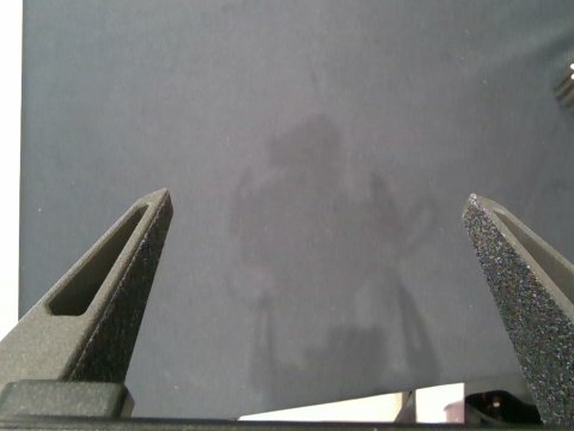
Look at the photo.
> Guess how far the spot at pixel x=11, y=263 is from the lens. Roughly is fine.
330 mm
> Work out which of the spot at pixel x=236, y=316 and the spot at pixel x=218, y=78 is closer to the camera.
the spot at pixel x=236, y=316
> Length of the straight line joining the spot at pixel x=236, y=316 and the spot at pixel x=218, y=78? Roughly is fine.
207 mm
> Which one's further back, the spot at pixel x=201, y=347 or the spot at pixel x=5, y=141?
the spot at pixel x=5, y=141
